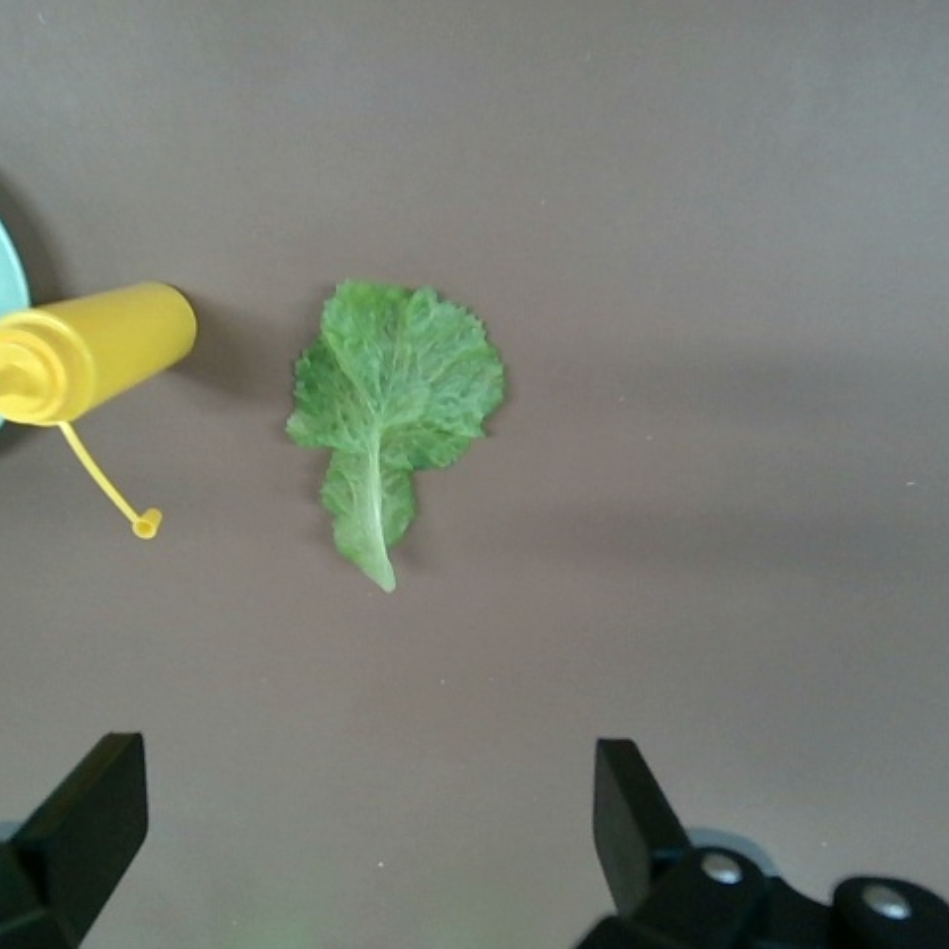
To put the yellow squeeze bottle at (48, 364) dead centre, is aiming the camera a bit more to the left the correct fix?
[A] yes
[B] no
[A]
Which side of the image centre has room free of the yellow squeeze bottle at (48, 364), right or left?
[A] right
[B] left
[A]
